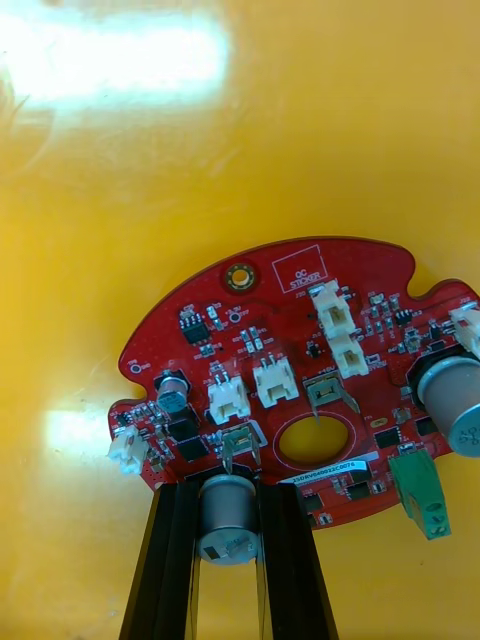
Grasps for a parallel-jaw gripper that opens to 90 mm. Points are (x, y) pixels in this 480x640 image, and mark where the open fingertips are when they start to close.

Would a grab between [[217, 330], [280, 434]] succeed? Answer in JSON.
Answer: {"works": true}

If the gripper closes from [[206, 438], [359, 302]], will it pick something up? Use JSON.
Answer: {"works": false, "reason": "blocked"}

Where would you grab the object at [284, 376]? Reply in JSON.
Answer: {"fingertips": [[228, 334], [274, 428]]}

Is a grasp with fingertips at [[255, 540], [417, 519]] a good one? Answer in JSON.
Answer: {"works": false, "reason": "slips"}

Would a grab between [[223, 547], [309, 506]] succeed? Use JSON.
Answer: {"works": false, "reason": "misses"}

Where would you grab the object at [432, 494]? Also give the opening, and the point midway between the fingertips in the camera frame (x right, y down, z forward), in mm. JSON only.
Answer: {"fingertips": [[355, 495], [471, 477]], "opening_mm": 31, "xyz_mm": [49, 47, 104]}

